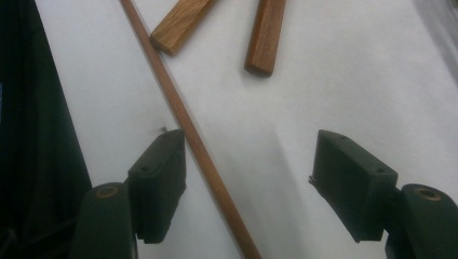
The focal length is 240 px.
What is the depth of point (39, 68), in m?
0.172
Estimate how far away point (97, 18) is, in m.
0.136
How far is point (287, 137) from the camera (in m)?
0.133
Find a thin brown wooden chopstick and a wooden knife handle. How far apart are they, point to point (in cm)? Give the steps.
Thin brown wooden chopstick: at (246, 245), depth ≈ 12.3 cm
Wooden knife handle: at (261, 55), depth ≈ 12.6 cm
Difference in the image plane ≈ 10.1 cm
Depth difference = 12.6 - 12.3 = 0.3 cm
Distance = √(difference in the image plane² + depth difference²) = √(10.1² + 0.3²) = 10.1 cm
